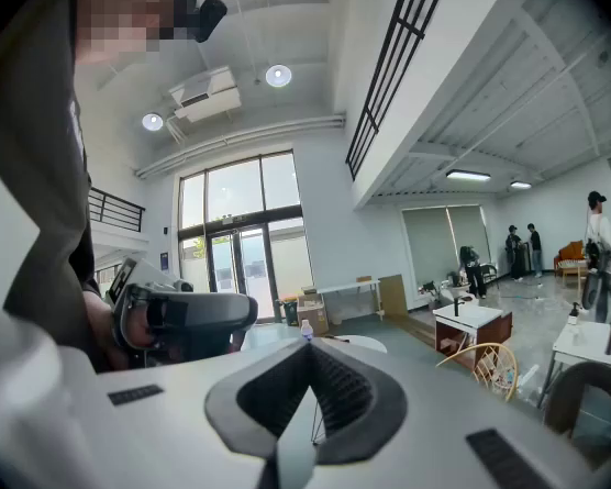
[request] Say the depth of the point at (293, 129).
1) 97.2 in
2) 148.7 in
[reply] 2
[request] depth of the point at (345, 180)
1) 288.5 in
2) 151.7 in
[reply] 2
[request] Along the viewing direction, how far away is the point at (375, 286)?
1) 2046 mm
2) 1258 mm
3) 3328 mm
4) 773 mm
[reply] 3
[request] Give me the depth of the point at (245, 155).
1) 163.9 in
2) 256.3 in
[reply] 1
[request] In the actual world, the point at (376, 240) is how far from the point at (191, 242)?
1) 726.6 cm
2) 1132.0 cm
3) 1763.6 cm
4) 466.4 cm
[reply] 4
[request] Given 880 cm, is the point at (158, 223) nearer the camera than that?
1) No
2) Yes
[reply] 2
